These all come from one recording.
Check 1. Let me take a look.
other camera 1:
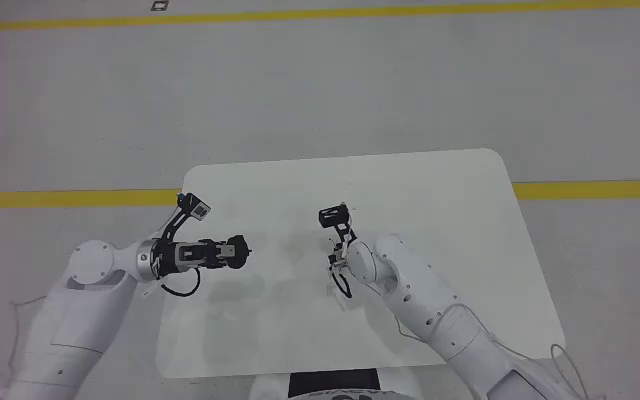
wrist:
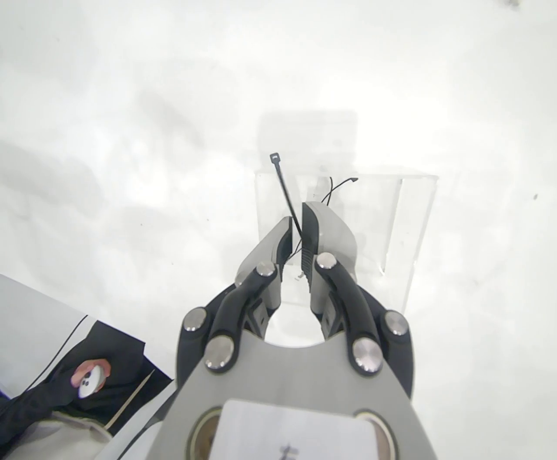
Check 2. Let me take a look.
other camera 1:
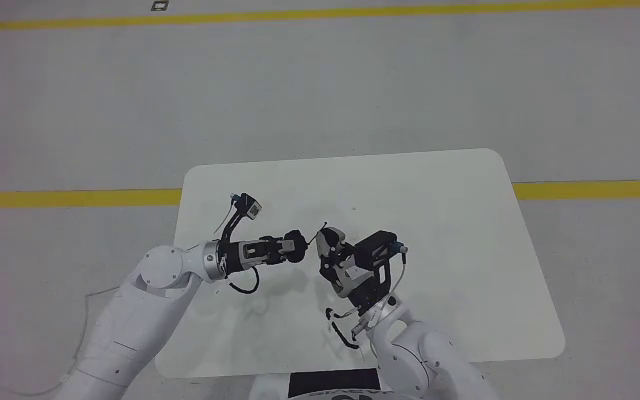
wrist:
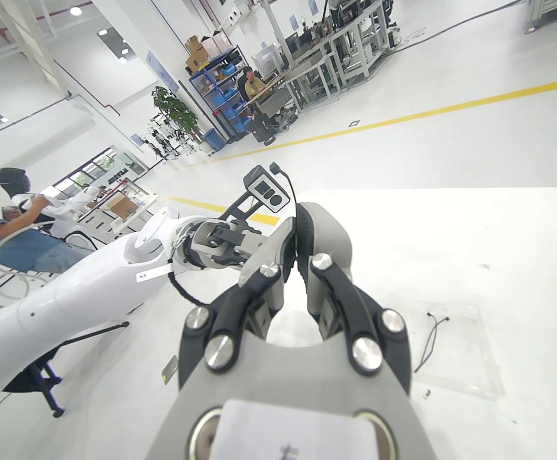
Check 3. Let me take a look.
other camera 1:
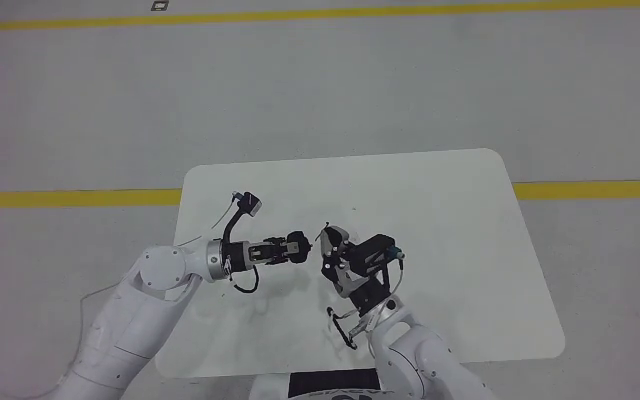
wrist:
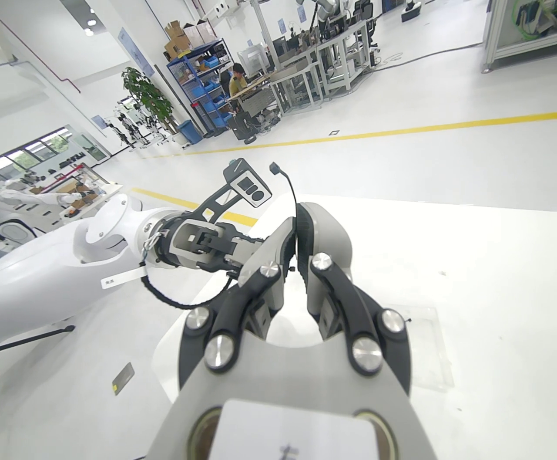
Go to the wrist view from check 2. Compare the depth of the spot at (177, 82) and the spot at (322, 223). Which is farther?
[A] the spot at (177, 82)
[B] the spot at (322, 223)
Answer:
A
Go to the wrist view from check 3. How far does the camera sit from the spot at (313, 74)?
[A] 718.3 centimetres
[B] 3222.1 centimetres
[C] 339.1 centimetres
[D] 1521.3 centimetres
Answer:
C
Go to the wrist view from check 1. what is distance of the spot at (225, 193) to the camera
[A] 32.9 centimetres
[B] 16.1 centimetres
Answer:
B
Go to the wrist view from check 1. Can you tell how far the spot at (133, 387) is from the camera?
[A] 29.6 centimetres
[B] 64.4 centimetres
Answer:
B
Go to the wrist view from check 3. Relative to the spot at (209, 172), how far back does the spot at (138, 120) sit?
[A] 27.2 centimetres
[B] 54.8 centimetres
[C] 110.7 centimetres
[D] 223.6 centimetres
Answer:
D
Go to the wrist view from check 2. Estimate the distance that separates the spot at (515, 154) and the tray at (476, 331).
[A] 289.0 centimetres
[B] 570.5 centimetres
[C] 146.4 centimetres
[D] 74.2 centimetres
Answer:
C
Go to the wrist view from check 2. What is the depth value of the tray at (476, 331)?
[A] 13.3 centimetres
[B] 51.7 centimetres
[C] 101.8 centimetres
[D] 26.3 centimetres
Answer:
D
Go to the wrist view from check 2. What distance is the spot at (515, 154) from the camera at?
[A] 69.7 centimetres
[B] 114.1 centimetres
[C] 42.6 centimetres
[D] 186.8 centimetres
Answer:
B
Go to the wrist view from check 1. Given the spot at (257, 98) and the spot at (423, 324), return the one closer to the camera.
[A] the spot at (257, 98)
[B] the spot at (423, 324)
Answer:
A
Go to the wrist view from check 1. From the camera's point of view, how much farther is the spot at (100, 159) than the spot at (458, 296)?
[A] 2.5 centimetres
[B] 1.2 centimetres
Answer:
A
